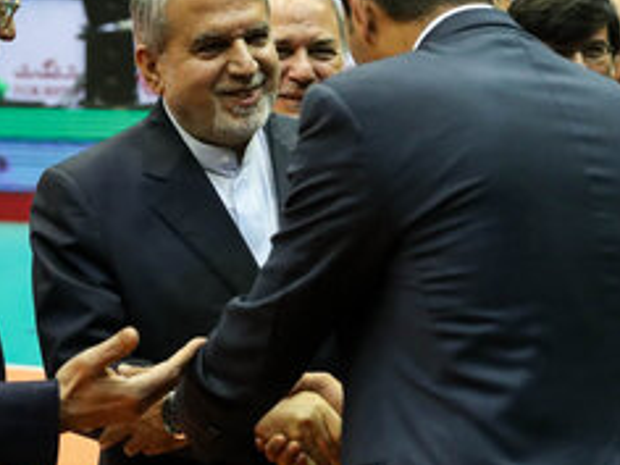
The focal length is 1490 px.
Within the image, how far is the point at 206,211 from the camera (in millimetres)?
2409

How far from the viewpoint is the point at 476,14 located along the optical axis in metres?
1.81

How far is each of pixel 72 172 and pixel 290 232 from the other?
0.75m

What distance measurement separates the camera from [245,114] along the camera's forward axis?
2.47 meters

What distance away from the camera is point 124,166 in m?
2.42

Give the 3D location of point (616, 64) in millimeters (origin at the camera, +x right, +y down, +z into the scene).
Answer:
(755, -415, 3630)

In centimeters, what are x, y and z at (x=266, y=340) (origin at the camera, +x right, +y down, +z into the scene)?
(-5, 13, 181)

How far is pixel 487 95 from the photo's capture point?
66.8 inches

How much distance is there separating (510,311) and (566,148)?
201 mm

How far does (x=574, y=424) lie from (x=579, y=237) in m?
0.21

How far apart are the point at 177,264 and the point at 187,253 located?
0.02m

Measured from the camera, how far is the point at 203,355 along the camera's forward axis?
6.30 feet

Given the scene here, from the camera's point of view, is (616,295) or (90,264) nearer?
(616,295)

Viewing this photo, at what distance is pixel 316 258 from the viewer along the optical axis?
5.64 ft

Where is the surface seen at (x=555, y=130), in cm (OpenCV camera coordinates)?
(28, -12, 170)

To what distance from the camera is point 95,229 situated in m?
2.36

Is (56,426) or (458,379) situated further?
(56,426)

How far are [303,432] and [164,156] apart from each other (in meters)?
0.56

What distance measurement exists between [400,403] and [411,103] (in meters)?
0.34

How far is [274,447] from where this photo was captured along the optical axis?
2139 mm
